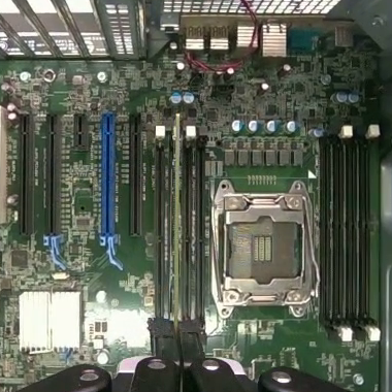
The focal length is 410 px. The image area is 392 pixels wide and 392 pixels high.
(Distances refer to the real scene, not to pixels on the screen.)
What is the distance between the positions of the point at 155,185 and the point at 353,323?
0.179m

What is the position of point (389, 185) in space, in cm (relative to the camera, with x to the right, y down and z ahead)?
(14.3, -0.8, 31.7)

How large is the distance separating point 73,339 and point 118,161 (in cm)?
13.4

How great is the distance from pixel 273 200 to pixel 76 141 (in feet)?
0.501

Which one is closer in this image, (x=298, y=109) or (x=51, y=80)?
(x=51, y=80)

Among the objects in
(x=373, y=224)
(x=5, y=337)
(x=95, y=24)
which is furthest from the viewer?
(x=373, y=224)

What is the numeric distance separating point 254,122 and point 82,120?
0.419ft

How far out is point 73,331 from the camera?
29.1 cm

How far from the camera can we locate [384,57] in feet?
1.030

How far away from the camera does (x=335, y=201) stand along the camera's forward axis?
0.317m

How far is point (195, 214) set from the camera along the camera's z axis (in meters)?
0.306

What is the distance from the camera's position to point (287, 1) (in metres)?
0.253

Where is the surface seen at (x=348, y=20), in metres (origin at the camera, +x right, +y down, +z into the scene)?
(0.103, -0.121, 0.283)

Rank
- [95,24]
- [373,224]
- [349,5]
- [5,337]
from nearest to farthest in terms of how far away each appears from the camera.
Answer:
[95,24]
[349,5]
[5,337]
[373,224]

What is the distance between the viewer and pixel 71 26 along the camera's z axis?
23.4 cm

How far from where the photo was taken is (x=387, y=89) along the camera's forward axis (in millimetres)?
310

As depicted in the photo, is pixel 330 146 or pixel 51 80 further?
pixel 330 146

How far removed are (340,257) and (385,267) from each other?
0.034 metres

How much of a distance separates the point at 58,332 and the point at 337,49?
28.8 cm

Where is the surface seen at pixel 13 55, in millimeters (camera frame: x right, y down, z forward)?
(-134, -104, 282)

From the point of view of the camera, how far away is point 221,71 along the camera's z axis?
11.80 inches

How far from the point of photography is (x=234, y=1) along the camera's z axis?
25.1 centimetres

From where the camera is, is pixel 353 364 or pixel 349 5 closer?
pixel 349 5
